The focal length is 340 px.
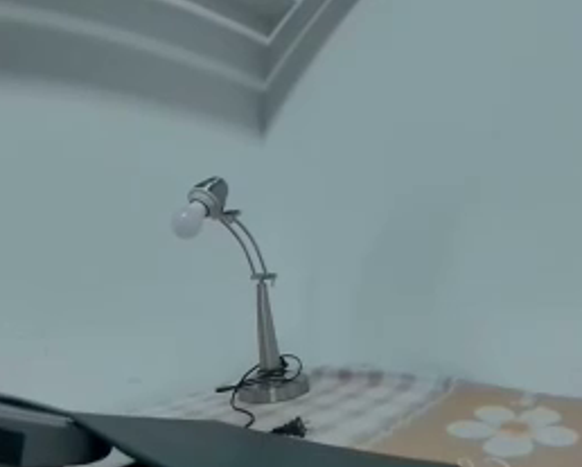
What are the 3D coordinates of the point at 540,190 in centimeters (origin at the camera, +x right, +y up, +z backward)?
(41.1, 10.3, -50.0)

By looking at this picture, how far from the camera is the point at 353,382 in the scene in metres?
0.661

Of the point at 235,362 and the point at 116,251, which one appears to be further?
the point at 235,362

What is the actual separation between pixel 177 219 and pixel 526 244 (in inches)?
22.46

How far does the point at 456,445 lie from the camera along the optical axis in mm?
309

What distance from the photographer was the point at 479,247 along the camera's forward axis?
1.868 ft

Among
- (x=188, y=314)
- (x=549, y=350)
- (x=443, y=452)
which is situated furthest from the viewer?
(x=188, y=314)

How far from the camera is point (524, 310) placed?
0.484 metres

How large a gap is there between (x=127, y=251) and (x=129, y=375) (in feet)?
0.897

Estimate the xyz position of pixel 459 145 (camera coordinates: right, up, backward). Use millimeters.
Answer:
(311, 189, -633)

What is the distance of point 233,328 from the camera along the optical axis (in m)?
0.918

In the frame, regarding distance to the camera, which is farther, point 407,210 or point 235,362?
point 235,362

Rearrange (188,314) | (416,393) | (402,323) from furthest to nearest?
1. (188,314)
2. (402,323)
3. (416,393)

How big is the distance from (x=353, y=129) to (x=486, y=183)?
36.6 cm

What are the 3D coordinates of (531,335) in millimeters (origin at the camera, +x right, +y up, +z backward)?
(407, -153, -466)

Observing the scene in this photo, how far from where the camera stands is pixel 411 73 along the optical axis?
742mm

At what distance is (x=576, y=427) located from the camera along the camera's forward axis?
11.04 inches

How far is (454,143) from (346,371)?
0.528 m

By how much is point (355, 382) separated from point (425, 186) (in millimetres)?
437

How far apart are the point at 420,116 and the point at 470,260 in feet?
1.086

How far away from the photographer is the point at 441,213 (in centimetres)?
64.0

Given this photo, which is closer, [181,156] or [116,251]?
[116,251]

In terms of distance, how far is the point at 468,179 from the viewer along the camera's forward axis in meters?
0.607
